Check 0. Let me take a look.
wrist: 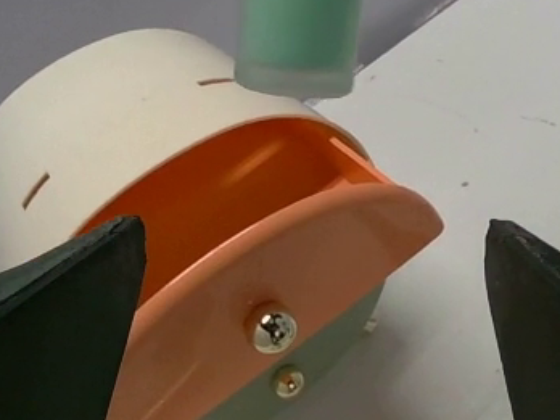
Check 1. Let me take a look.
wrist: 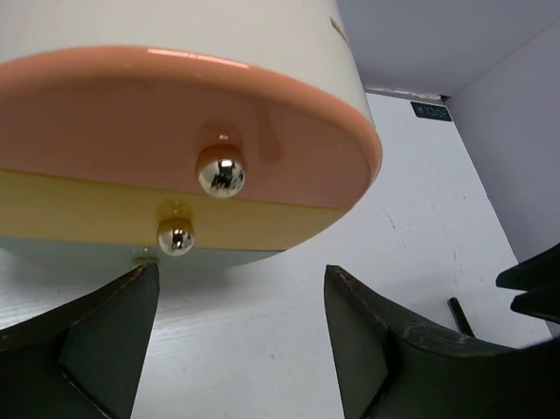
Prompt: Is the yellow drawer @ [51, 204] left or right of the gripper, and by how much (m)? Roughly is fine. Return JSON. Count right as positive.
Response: {"right_m": -0.10}

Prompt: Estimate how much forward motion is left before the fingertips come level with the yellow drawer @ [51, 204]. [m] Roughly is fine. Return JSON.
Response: {"value_m": 0.05}

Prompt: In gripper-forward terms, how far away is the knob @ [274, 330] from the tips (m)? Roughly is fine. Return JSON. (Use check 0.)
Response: {"value_m": 0.04}

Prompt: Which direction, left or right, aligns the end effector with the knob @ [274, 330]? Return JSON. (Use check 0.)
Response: {"value": "left"}

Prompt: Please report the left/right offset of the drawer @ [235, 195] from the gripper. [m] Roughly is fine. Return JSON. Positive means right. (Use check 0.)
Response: {"right_m": -0.06}

